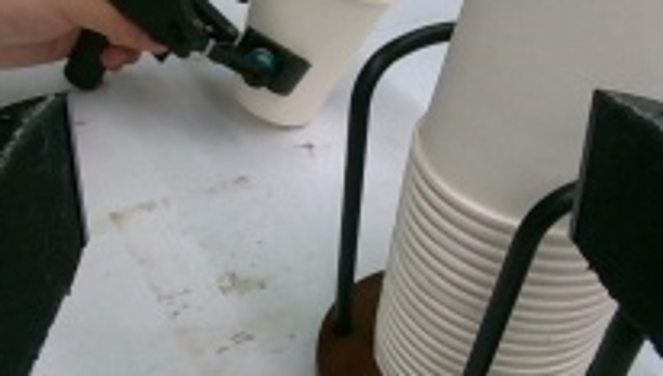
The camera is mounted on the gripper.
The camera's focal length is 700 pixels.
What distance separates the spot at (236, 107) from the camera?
42.8 centimeters
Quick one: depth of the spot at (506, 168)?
18.8 centimeters
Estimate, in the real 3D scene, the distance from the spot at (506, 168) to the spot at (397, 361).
9.4 centimeters
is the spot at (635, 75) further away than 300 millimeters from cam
no
